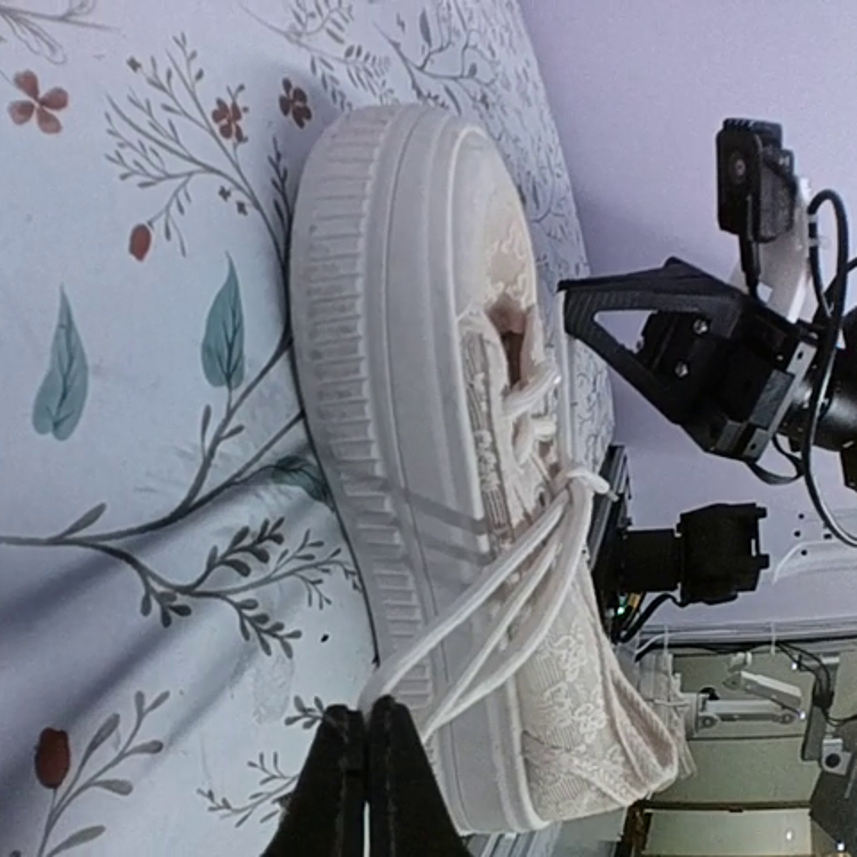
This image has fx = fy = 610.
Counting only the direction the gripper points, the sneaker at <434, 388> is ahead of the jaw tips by 2.7 in.
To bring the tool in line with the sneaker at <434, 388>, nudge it right.
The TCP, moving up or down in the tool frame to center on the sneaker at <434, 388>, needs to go 1.3 in up.
